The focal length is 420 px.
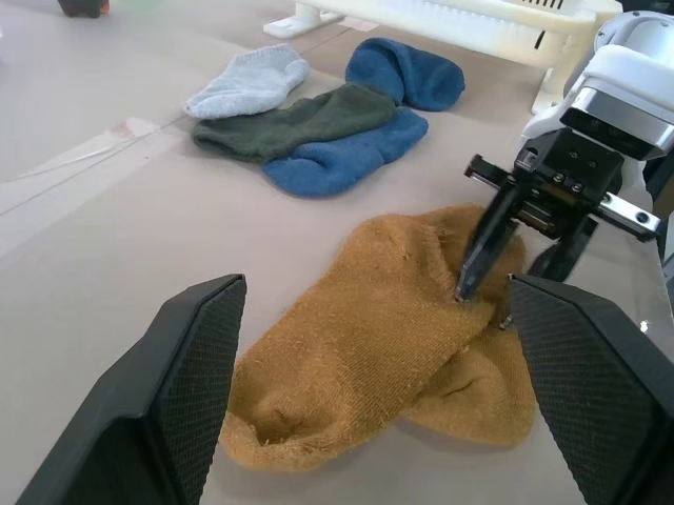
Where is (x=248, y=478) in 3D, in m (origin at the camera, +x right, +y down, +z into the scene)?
(-0.033, 0.083, 0.152)

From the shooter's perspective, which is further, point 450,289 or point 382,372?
point 450,289

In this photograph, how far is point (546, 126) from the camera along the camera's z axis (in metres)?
0.207

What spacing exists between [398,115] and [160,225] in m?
0.229

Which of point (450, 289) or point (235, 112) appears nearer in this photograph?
point (450, 289)

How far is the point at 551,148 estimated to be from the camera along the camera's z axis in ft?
0.671

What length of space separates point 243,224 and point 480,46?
11.97 inches

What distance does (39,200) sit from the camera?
255mm

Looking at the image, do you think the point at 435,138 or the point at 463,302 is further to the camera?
the point at 435,138

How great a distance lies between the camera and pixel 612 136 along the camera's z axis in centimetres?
17.7

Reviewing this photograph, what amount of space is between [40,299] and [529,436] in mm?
235

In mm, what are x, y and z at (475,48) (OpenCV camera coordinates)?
(136, -202, 407)

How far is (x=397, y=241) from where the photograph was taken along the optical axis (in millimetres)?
235

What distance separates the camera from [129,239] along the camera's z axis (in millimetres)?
240

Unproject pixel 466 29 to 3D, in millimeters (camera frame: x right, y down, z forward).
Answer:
(123, -214, 393)

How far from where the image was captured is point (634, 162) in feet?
0.677

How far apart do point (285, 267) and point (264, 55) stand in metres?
0.292

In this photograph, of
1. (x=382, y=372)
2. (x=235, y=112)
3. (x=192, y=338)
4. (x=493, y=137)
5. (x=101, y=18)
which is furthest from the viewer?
(x=101, y=18)

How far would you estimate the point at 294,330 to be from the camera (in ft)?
0.629

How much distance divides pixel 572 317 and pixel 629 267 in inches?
9.63

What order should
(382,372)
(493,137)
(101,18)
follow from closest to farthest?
(382,372)
(493,137)
(101,18)

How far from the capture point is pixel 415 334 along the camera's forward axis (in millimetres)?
191

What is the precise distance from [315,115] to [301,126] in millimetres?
27
